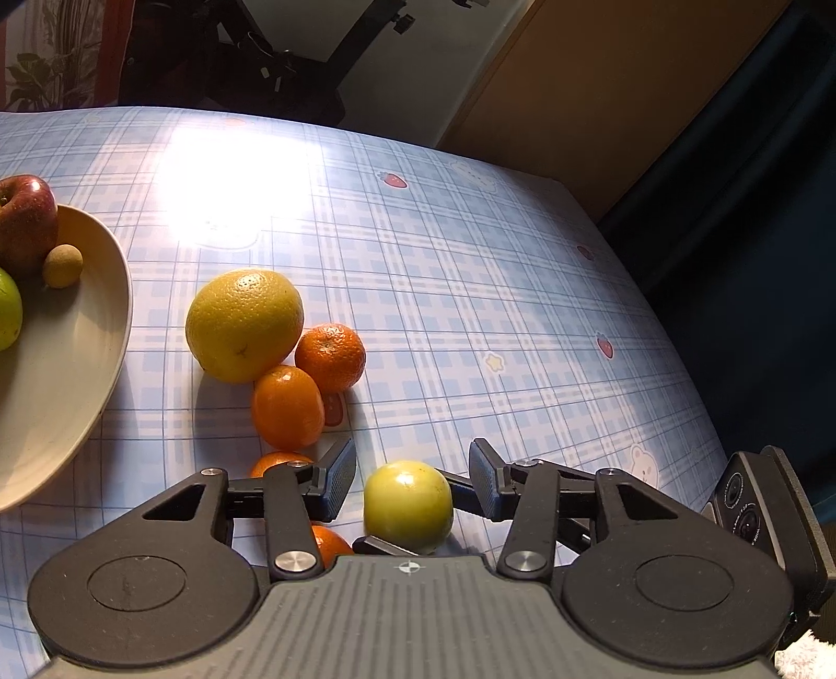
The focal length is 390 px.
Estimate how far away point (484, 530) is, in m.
0.20
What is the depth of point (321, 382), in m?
0.18
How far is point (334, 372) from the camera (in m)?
0.18
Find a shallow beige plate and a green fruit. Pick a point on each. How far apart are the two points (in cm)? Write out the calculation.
Shallow beige plate: pixel (82, 333), depth ≈ 15.0 cm
Green fruit: pixel (407, 501), depth ≈ 13.6 cm
Offset in the image plane ≈ 18.1 cm
Depth offset = 15.0 - 13.6 = 1.4 cm
Distance = √(offset in the image plane² + depth offset²) = √(18.1² + 1.4²) = 18.2 cm
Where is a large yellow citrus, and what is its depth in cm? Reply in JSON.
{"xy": [245, 319], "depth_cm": 15.2}
